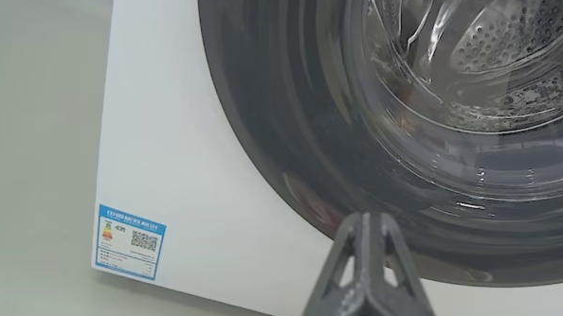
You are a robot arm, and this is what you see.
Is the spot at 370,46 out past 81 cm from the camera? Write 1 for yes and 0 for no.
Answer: 0
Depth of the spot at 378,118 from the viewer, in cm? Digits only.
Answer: 37.4
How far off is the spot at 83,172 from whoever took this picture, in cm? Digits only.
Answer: 68.4
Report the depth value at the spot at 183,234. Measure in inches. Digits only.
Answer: 19.7
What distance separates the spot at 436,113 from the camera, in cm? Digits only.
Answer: 38.4
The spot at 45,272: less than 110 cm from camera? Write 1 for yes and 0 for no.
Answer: 1
